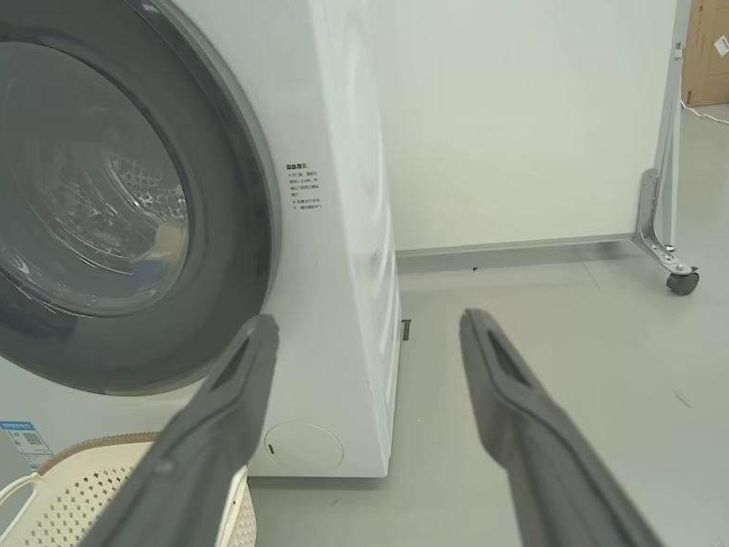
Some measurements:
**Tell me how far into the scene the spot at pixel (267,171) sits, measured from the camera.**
42.9 centimetres

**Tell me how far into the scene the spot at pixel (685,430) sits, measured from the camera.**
68.3 centimetres

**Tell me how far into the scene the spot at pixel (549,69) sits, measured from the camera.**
97.9 centimetres

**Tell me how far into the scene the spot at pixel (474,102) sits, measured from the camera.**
101.9 centimetres

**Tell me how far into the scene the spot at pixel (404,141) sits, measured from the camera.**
107.1 centimetres

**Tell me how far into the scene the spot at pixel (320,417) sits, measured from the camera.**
60.0 centimetres

